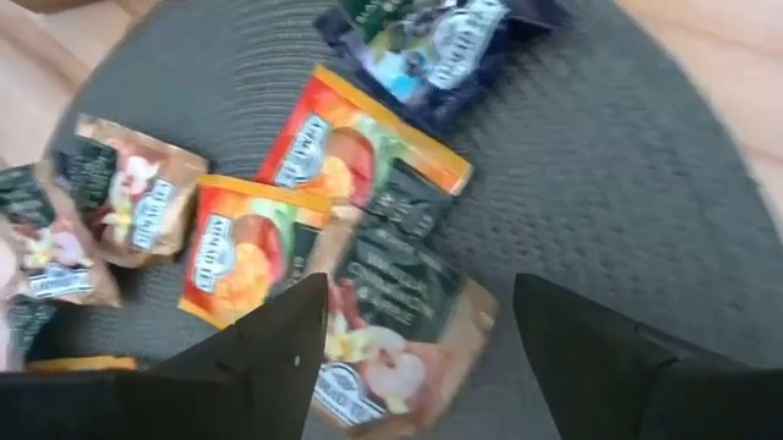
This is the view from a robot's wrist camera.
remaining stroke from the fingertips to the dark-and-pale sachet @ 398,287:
0.016 m
